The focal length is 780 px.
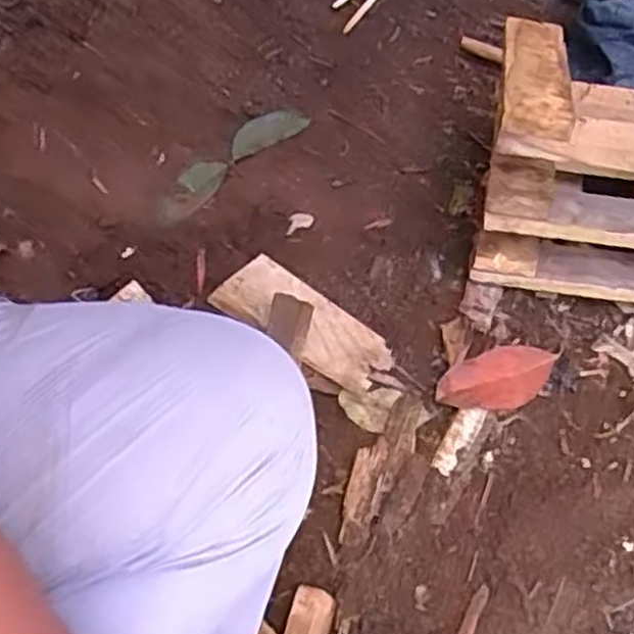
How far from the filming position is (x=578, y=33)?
1012 mm

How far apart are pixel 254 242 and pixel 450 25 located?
20.19 inches

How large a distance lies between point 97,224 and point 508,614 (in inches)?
20.55

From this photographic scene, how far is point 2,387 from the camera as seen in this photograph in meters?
0.419

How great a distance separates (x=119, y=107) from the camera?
2.792 feet

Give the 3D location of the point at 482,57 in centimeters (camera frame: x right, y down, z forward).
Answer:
(22.8, -35.3, 102.9)

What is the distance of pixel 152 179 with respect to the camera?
2.723 feet

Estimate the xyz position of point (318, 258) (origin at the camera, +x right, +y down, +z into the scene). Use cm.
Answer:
(0.4, -6.0, 79.5)

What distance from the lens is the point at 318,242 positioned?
81.0 centimetres

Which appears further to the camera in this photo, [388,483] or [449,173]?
[449,173]

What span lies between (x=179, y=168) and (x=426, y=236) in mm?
273

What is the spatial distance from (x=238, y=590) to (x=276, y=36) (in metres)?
0.772

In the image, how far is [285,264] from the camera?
786 mm

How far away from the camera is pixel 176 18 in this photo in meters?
0.953

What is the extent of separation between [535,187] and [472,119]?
0.287 m

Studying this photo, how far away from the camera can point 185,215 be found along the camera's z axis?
2.663 ft

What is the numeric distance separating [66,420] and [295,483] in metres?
0.130

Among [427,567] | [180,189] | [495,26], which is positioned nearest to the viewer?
[427,567]

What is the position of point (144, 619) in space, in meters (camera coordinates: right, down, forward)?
(-0.087, 0.155, 0.415)

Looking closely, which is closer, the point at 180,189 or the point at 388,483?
the point at 388,483

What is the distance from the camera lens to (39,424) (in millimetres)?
409

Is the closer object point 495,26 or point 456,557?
point 456,557

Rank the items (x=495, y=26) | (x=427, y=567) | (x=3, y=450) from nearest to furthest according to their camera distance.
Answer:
(x=3, y=450), (x=427, y=567), (x=495, y=26)
